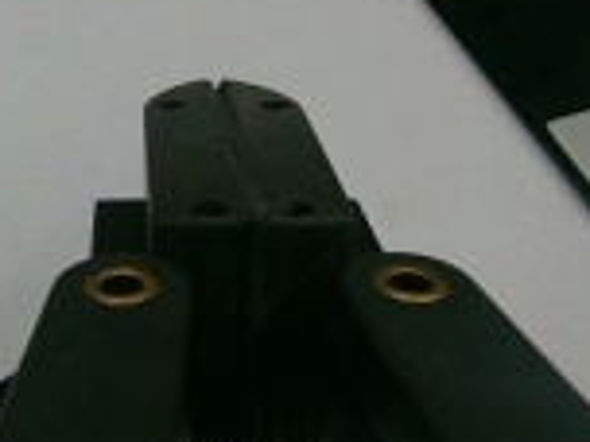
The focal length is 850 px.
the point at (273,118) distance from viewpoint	11 cm
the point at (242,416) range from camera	9 cm
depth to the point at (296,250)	8 cm
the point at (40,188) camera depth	19 cm
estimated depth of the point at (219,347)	9 cm
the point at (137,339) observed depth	7 cm
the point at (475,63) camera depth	25 cm
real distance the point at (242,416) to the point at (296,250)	2 cm
